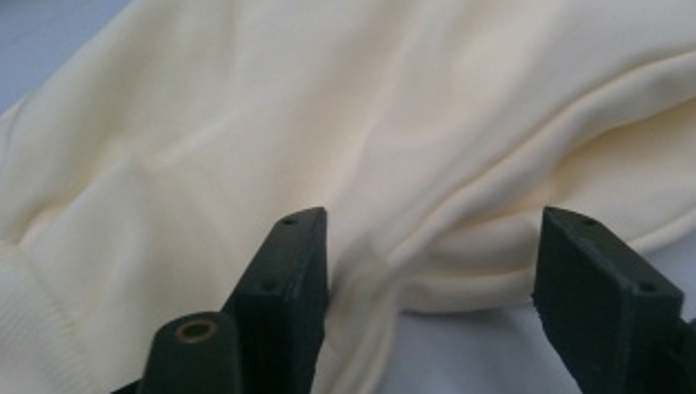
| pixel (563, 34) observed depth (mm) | 134 |
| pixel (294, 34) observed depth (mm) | 169 |
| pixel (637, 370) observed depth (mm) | 69 |
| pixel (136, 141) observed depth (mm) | 170 |
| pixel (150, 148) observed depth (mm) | 168 |
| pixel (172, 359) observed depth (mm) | 62 |
